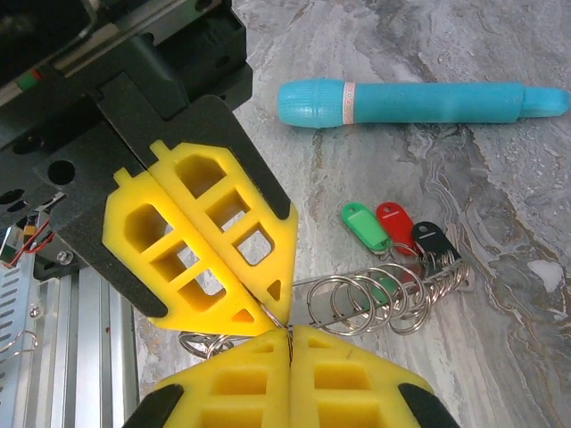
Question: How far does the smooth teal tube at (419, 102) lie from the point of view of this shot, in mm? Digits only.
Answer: 290

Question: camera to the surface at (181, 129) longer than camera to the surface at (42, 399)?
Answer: no

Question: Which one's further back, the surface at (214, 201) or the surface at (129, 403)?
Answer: surface at (129, 403)

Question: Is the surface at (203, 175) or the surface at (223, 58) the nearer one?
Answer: surface at (203, 175)

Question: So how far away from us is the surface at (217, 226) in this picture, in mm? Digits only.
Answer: 93

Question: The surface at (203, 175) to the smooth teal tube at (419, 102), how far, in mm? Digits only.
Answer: 250

